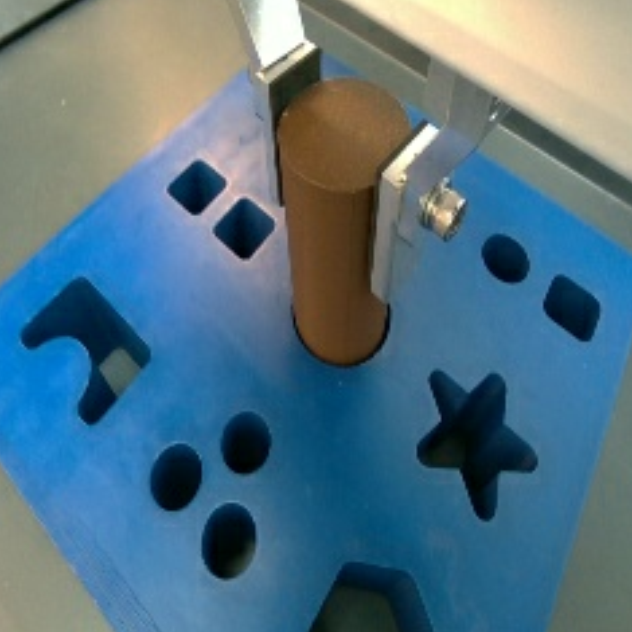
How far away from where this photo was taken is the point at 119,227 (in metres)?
0.198

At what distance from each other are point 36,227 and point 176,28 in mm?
183

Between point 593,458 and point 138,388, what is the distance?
0.178 m

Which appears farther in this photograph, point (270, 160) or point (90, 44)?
point (90, 44)

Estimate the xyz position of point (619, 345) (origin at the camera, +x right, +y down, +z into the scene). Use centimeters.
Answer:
(13.3, 1.0, 18.2)

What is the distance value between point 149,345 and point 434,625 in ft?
0.432

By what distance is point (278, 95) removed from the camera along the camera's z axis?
127mm

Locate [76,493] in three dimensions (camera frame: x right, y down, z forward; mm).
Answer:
(-85, 47, 148)

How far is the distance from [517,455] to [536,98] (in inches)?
5.09

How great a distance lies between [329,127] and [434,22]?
0.051m

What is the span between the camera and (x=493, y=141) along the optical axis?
1.015ft

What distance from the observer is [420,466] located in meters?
0.157

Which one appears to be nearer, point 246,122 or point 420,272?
point 420,272

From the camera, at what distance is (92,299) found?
19.5 cm

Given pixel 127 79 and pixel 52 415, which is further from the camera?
pixel 127 79

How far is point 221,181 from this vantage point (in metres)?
0.216

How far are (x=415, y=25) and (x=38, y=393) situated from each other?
16.5cm

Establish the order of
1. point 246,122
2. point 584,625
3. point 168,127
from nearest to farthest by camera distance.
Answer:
point 584,625 < point 246,122 < point 168,127

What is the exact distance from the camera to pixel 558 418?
0.167 meters

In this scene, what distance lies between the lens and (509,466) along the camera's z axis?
0.174 m

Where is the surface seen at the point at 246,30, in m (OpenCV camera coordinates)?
(-0.020, -0.062, 0.121)

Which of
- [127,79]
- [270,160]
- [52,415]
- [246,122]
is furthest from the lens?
[127,79]

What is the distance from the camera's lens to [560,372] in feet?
0.575
